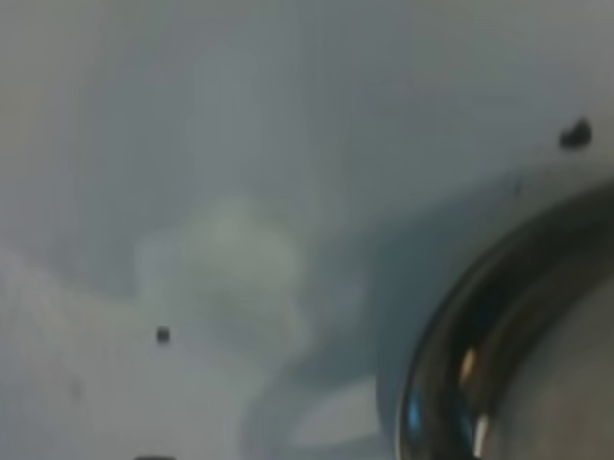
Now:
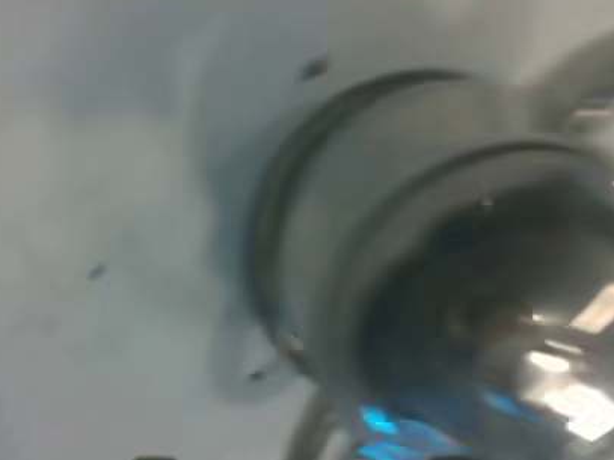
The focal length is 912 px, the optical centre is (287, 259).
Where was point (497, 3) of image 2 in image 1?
out of view
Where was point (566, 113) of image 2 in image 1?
out of view
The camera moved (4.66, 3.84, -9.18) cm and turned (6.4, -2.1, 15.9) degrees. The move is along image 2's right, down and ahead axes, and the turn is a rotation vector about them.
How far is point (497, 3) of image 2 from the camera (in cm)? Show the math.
Match in image 1: out of view, so can't triangulate
Estimated depth ≈ 25.2 cm
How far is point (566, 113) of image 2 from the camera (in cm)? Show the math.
Match in image 1: out of view, so can't triangulate
Estimated depth ≈ 26.2 cm
